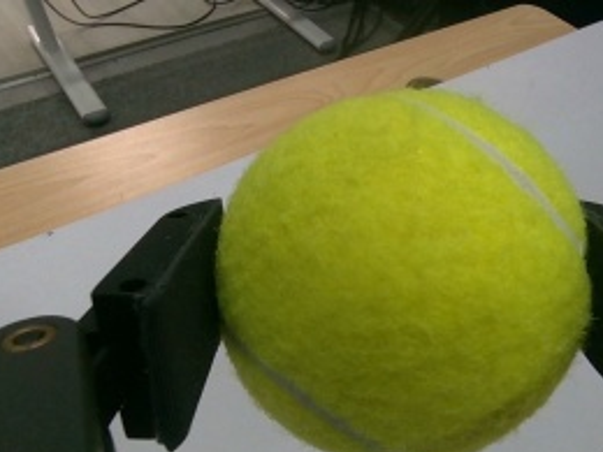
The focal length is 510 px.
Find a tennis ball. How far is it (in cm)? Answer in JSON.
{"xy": [400, 272], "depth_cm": 7.6}
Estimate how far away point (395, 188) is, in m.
0.077
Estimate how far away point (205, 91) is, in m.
1.629
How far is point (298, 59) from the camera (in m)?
1.810
